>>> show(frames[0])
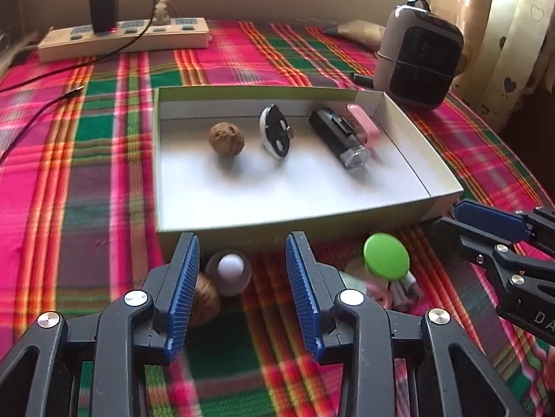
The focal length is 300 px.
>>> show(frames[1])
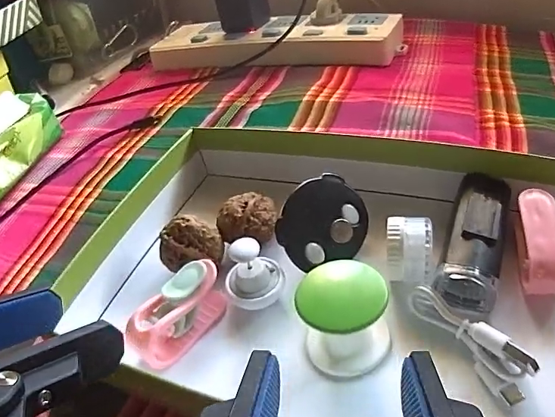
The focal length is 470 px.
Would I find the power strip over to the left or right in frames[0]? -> left
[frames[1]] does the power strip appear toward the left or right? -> right
